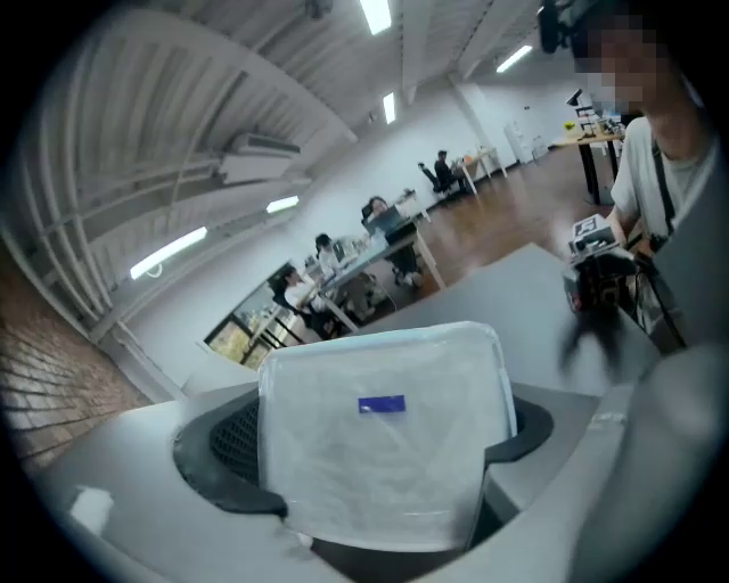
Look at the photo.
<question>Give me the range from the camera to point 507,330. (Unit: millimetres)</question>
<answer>395mm</answer>
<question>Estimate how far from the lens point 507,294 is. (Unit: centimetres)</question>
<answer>47.2cm</answer>
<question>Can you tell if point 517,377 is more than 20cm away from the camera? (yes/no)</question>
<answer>yes</answer>
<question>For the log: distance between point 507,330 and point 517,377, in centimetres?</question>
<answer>14.1cm</answer>
